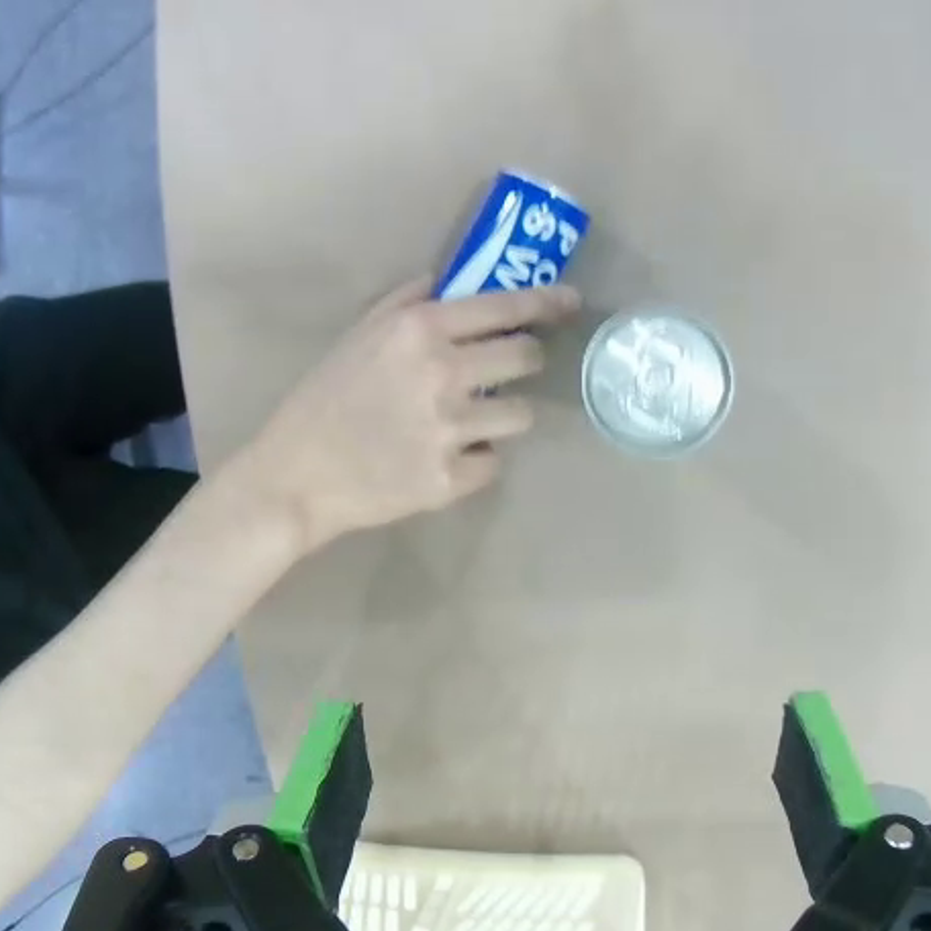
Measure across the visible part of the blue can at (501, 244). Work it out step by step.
Real size ~ 4.8 cm
Endpoints: (471, 227), (558, 276)
Size in the image = sqrt((558 - 471)**2 + (276 - 227)**2) = 100 px
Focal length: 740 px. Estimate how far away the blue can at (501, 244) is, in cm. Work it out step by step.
Distance = focal length * real size / size in the image = 740 * 4.8 / 100 = 35.5 cm
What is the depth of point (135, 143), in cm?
131.5
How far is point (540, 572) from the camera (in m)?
0.41
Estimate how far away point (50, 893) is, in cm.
170.4
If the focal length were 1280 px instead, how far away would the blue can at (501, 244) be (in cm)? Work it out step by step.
Distance = focal length * real size / size in the image = 1280 * 4.8 / 100 = 61.4 cm
